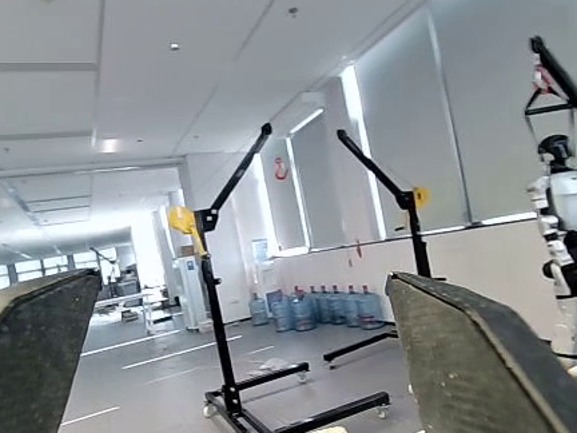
So is pixel (10, 397) further from the camera than 10 cm, would you say?
nope
How far off is pixel (489, 405) from whoever took this picture? In centimetres, please.
About 6.5 cm.
how far away is pixel (504, 322) from the camera in this shot
In centimetres, please.
That's 6.7 cm.
Find the depth of pixel (482, 384). In centimetres, please.
Roughly 6.6 cm from the viewpoint.
From the camera, how far is pixel (54, 405)? In centimetres, please.
About 7.5 cm from the camera.
How far away does pixel (19, 428) sit from the point where this was shot? In centimetres, please.
I'd say 6.5 cm.
What distance separates pixel (19, 428) from pixel (482, 384)? In centimetres, please.
My estimate is 7.8 cm.
What's the depth to pixel (47, 317)? In centimetres, please.
7.2 cm.
